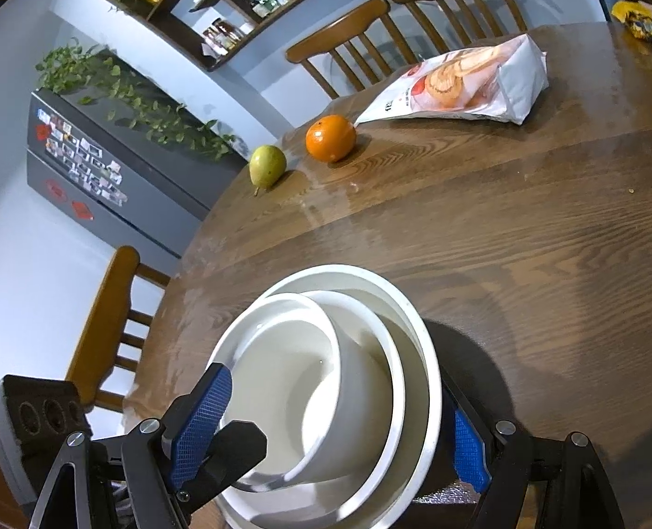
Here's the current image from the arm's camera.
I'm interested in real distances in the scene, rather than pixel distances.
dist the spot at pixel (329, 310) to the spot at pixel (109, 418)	1.943 metres.
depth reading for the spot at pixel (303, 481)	0.084 metres.
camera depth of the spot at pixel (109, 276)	0.548 metres.
